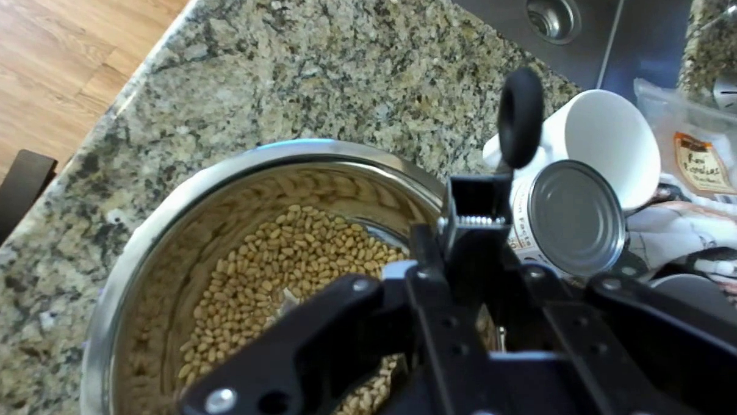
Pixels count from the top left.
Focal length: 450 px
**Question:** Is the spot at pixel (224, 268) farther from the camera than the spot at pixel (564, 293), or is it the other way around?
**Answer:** the spot at pixel (224, 268)

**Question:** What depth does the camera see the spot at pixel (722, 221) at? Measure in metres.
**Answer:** 0.375 meters

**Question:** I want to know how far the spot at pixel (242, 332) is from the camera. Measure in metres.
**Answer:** 0.290 meters

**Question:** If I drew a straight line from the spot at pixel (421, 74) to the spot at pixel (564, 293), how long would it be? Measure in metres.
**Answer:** 0.318 meters

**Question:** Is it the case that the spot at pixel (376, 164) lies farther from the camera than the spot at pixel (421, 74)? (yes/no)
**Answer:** no

